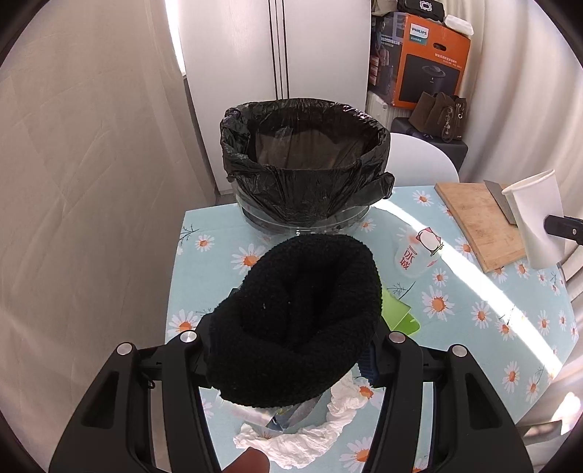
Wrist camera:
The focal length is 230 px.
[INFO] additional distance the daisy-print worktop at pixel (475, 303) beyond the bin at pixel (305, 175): 6.6 centimetres.
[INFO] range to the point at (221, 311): 7.4 centimetres.
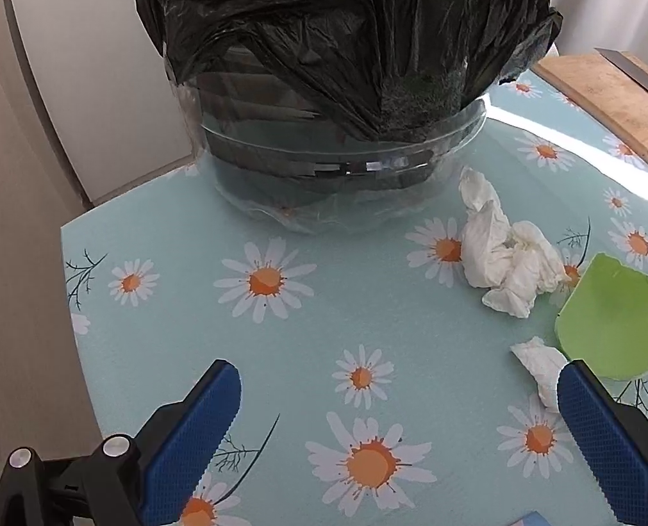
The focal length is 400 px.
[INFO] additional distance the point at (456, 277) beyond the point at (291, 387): 4.0 centimetres.
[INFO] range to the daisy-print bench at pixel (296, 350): 23.7 centimetres.
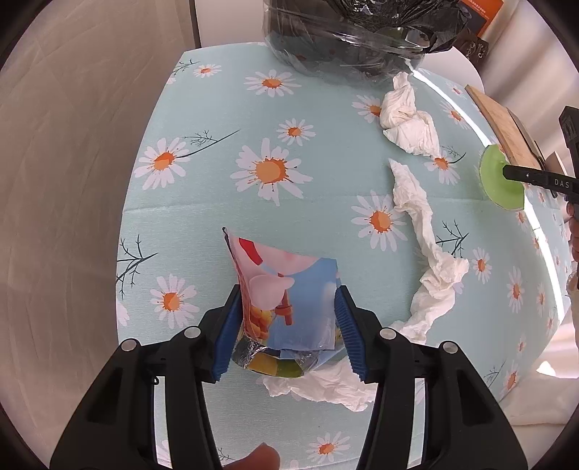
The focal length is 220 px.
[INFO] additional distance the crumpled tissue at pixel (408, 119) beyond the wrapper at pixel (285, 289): 5.9 centimetres.
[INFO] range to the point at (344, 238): 17.1 centimetres.
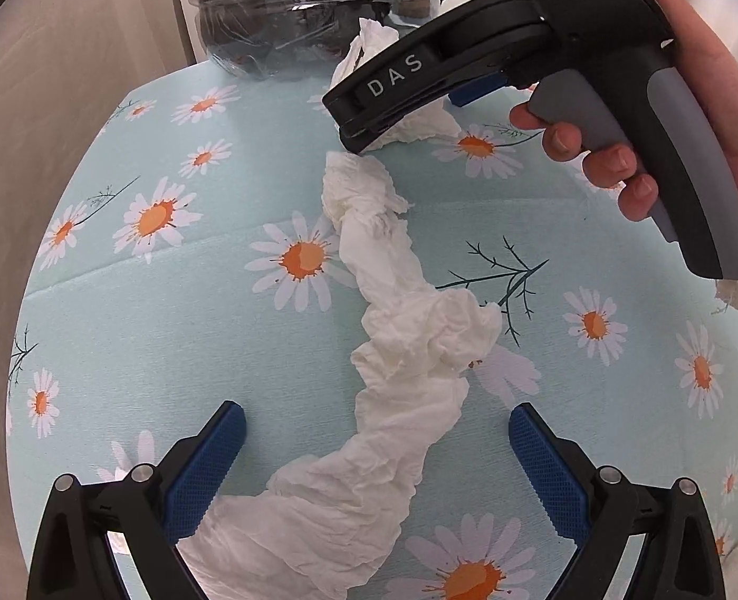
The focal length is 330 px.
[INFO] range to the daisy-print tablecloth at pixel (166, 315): 13.0 centimetres.
